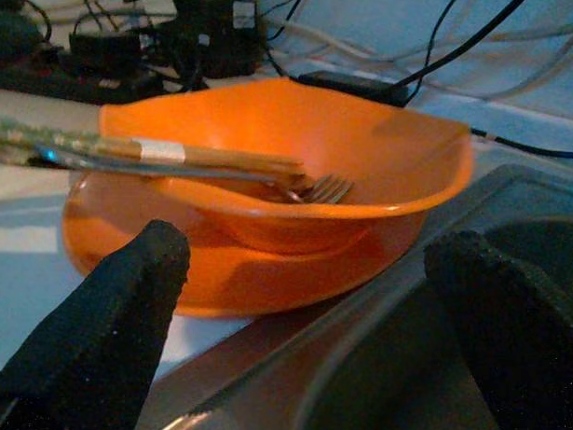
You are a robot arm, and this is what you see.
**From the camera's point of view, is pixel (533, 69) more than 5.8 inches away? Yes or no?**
yes

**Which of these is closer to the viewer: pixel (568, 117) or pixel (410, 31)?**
pixel (568, 117)

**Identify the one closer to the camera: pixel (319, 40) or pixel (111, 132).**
pixel (111, 132)

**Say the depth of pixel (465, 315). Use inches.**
3.4 inches

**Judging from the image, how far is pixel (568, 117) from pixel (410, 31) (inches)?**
7.4 inches

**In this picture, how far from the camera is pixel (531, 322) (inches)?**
2.7 inches

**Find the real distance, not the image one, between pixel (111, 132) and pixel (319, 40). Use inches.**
16.6 inches

